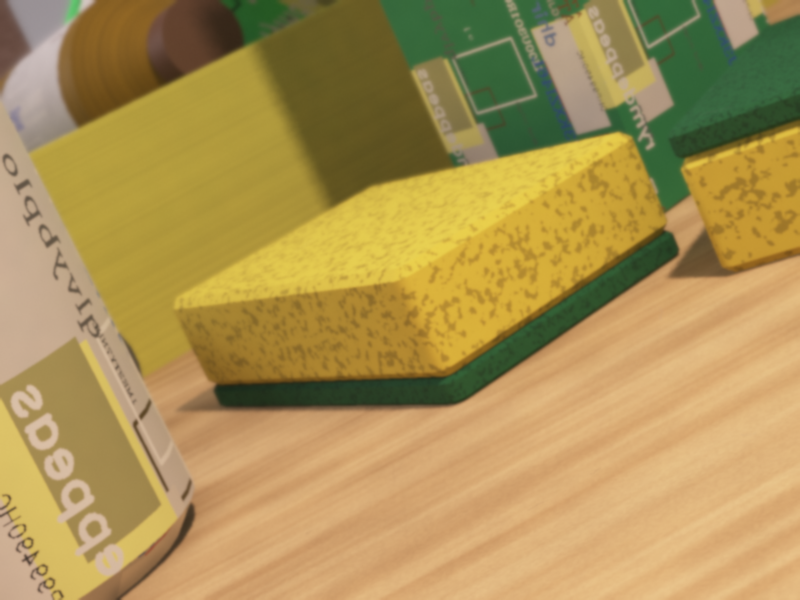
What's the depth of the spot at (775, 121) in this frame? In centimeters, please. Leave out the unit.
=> 32.4
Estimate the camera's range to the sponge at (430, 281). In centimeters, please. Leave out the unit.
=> 33.6
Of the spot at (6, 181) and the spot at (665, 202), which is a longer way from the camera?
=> spot at (665, 202)
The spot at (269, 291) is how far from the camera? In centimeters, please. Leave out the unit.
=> 37.9
